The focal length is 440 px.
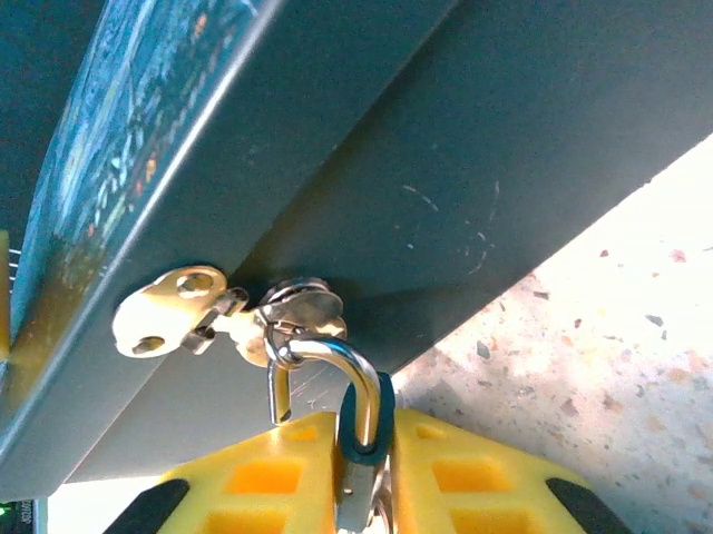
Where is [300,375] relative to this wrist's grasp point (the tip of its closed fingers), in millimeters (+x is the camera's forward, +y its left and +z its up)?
(6, 14, 11)

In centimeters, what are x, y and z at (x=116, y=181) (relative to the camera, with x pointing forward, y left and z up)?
(6.9, 3.8, 1.4)

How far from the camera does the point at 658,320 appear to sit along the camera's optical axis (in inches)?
2.92

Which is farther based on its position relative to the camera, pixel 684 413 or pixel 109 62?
pixel 109 62

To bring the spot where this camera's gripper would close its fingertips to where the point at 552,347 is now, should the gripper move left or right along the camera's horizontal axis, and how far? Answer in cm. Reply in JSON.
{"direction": "right", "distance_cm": 3.7}

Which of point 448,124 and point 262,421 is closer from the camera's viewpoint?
point 448,124

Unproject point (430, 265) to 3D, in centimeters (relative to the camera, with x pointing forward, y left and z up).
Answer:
(8.1, -1.3, 0.1)

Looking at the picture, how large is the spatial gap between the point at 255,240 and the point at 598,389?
0.066 metres

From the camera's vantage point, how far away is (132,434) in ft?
0.332

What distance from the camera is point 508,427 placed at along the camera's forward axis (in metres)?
0.089

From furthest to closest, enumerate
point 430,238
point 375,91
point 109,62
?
point 109,62
point 430,238
point 375,91

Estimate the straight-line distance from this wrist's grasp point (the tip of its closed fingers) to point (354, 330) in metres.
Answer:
0.023

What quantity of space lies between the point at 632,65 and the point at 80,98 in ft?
0.466

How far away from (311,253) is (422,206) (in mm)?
20

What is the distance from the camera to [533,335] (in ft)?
0.294

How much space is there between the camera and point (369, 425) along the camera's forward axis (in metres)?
0.073

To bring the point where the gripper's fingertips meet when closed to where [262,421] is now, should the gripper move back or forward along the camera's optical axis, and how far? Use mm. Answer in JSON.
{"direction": "forward", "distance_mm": 24}

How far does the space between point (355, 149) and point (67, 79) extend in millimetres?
627

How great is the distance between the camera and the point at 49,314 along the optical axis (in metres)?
0.083

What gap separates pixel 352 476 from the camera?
0.253 ft

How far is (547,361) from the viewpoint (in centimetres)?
8.6

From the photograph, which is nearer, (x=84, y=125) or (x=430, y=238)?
(x=430, y=238)

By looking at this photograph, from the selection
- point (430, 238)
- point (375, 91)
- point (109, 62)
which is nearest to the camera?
point (375, 91)

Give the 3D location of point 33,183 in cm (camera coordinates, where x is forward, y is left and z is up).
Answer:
(54.4, 40.9, 11.2)

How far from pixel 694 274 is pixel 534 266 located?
0.090 feet

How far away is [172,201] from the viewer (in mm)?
54
